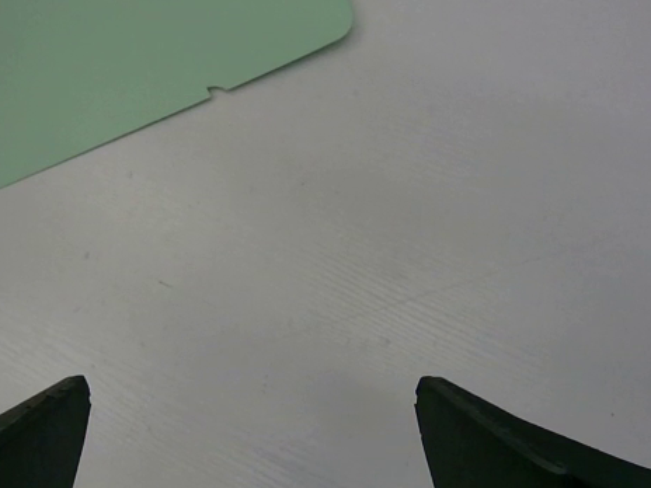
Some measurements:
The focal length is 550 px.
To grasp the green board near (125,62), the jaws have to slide left.
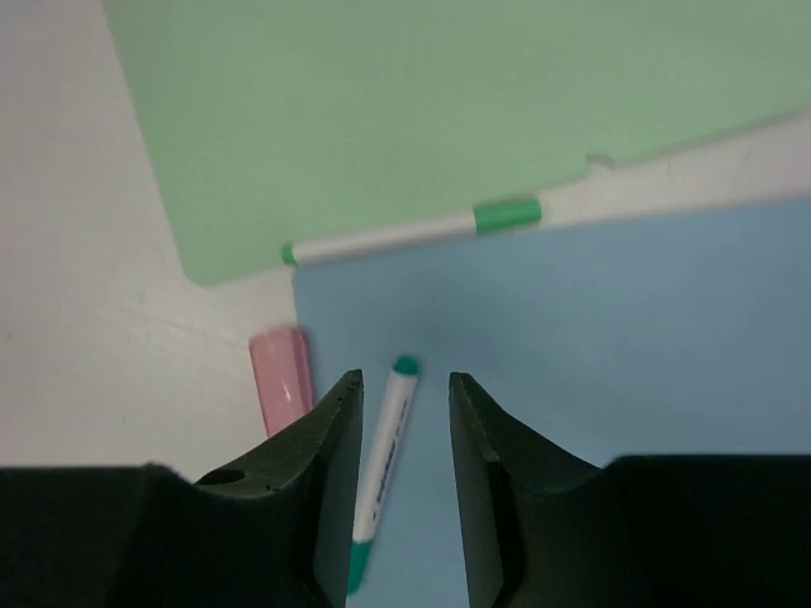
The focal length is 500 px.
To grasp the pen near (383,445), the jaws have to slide left.
